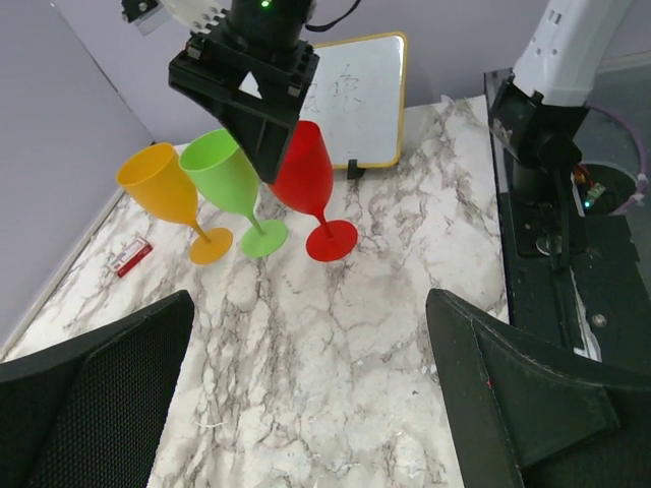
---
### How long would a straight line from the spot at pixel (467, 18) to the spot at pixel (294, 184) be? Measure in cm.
Roughly 44.6 centimetres

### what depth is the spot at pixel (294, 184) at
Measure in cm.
Roughly 43.1 centimetres

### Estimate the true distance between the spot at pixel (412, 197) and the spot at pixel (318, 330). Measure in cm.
Roughly 23.2 centimetres

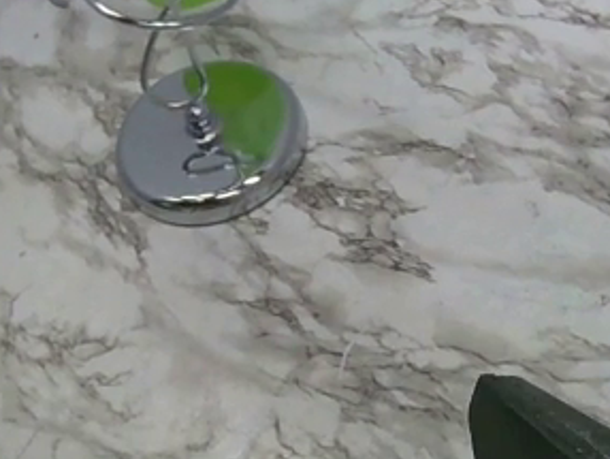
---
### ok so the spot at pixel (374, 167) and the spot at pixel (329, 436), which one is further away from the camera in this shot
The spot at pixel (374, 167)

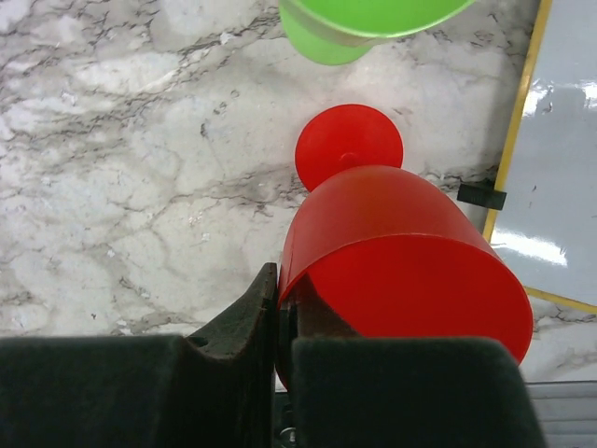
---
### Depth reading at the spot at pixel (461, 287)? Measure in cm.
Roughly 14.0 centimetres

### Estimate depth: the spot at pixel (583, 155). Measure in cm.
Roughly 23.2 centimetres

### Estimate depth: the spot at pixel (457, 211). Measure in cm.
Roughly 11.9 centimetres

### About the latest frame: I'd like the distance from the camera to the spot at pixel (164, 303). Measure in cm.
Roughly 32.0 centimetres

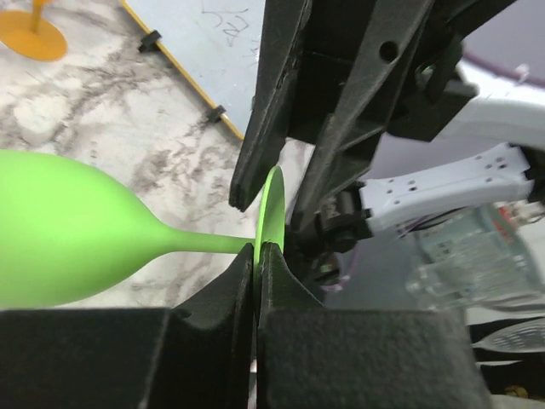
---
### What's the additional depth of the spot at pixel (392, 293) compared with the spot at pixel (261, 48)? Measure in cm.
Roughly 55.1 centimetres

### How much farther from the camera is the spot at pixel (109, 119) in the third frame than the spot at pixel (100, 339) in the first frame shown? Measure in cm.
17.5 centimetres

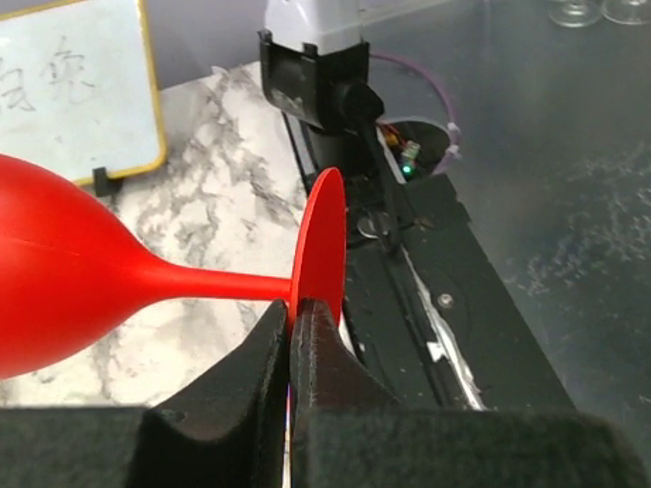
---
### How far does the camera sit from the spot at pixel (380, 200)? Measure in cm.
Roughly 49.9 centimetres

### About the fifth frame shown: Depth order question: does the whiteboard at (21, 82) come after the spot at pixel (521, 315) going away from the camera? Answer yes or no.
Yes

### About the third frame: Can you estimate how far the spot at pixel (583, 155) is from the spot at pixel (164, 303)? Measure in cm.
Roughly 33.2 centimetres

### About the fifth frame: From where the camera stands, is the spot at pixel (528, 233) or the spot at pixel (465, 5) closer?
The spot at pixel (528, 233)

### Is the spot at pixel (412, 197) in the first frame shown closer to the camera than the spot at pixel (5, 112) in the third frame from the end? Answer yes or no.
No

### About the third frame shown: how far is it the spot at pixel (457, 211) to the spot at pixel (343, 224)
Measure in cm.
Roughly 4.0 centimetres

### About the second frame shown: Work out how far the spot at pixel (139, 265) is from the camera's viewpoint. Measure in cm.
Roughly 59.1 centimetres

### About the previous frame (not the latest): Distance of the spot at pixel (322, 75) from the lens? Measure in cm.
Roughly 17.2 centimetres

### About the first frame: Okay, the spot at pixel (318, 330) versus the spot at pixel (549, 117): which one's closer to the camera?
The spot at pixel (549, 117)

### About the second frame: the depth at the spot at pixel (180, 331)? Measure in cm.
Roughly 55.4 centimetres

